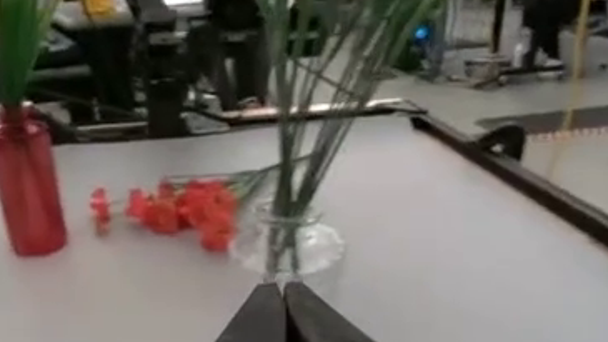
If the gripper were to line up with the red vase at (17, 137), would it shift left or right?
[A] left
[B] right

A

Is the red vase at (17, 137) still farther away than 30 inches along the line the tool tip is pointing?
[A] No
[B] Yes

A

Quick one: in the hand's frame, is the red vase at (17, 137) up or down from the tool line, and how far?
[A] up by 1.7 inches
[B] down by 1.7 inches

B

